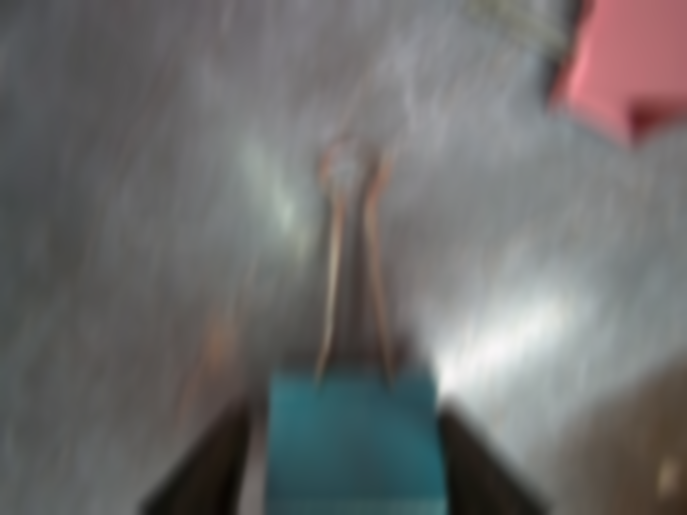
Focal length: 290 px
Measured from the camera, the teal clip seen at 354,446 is 8.3 cm away.
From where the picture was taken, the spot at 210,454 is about 7.2 cm away.
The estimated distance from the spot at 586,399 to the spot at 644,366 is 2.3 cm.
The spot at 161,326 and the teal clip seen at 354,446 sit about 7.2 cm from each other.
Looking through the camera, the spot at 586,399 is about 10.4 cm away.
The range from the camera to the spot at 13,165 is 9.0 cm.
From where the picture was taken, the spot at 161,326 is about 9.7 cm away.
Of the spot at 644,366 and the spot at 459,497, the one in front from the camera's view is the spot at 459,497.
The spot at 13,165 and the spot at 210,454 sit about 10.4 cm from each other.
